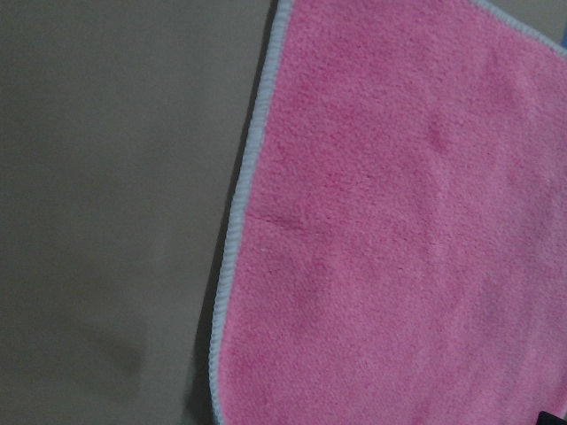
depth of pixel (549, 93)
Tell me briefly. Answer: Looks like 0.226 metres.
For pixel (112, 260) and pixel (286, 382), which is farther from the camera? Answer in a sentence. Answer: I'd go with pixel (286, 382).
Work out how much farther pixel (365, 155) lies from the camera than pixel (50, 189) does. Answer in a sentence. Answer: The gap is 0.042 metres.
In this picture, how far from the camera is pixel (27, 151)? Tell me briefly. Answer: Somewhere near 0.141 metres.
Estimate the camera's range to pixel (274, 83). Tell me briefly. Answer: Maybe 0.169 metres.
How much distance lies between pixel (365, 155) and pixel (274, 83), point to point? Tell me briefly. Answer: Around 0.052 metres.
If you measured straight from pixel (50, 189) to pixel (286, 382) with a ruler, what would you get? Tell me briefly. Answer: ~0.124 metres
